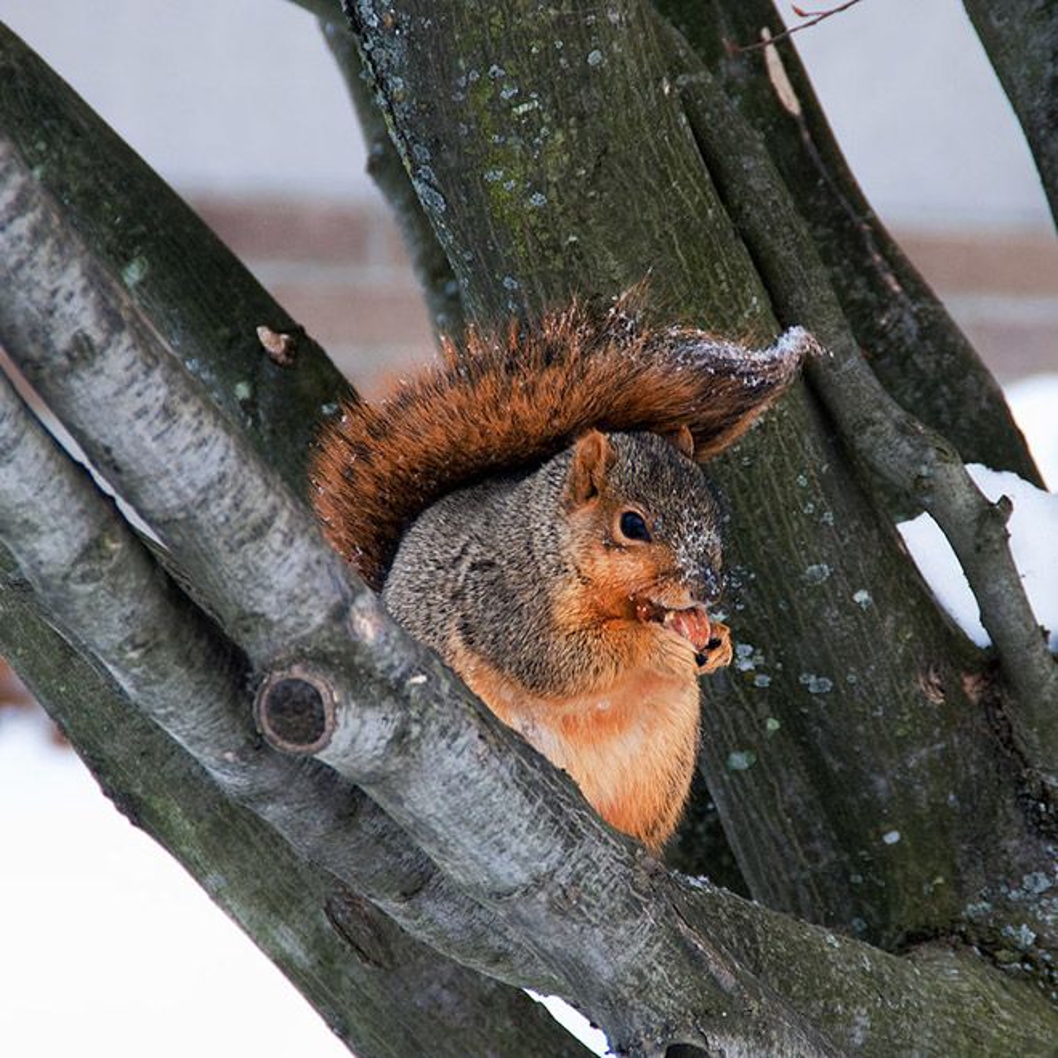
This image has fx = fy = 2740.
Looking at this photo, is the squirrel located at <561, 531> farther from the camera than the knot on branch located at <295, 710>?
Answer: Yes
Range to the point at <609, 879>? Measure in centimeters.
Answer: 89.8
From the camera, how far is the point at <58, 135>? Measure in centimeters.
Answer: 118.8
